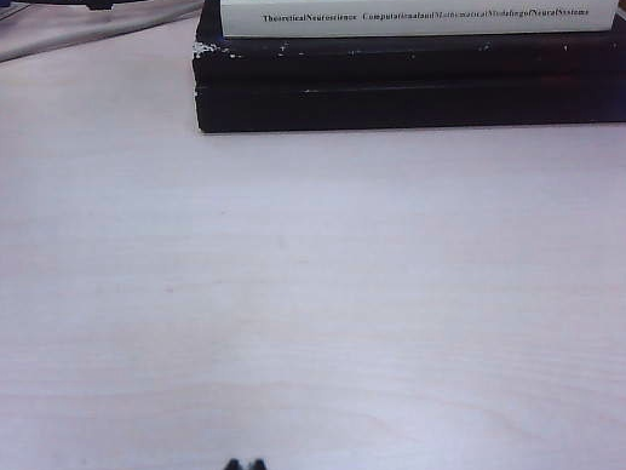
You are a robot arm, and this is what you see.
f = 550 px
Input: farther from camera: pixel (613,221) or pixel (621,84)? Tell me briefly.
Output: For pixel (613,221) versus pixel (621,84), the deeper object is pixel (621,84).
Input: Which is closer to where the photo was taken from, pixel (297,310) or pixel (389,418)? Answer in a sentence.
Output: Out of pixel (297,310) and pixel (389,418), closest to the camera is pixel (389,418).
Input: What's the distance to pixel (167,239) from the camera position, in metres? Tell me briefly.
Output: The distance from the camera to pixel (167,239) is 0.291 m.
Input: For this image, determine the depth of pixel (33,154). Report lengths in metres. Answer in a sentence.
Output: Seen from the camera, pixel (33,154) lies at a depth of 0.350 m.
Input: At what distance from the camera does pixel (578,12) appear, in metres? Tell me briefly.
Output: The camera depth at pixel (578,12) is 0.362 m.
